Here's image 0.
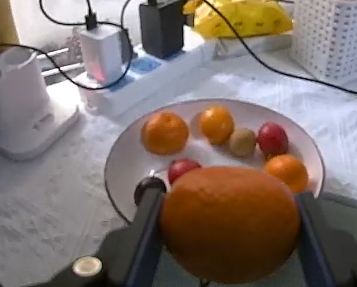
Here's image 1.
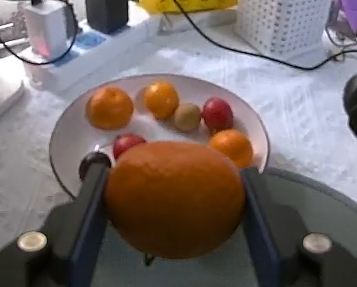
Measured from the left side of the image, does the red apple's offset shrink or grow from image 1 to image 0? Grow
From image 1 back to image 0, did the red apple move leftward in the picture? No
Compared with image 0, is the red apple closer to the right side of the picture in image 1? No
